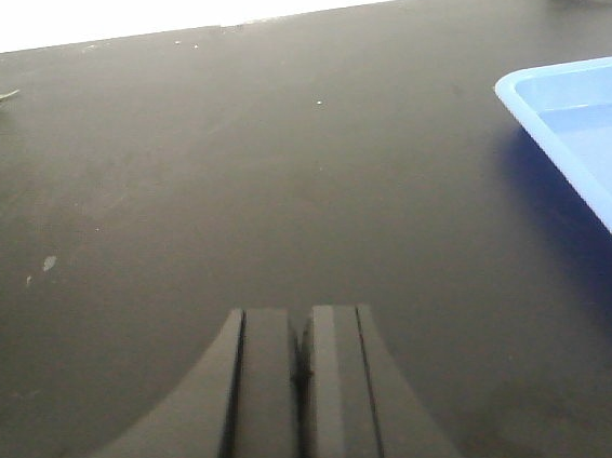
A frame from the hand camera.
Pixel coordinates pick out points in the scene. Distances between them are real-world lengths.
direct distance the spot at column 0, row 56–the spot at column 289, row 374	31.9 inches
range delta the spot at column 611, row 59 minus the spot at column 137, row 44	-11.3 inches
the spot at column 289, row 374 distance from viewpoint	3.6 inches
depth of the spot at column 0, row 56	28.8 inches
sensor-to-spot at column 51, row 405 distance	10.4 inches
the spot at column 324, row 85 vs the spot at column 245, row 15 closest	the spot at column 324, row 85
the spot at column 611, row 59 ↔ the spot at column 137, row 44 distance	21.9 inches
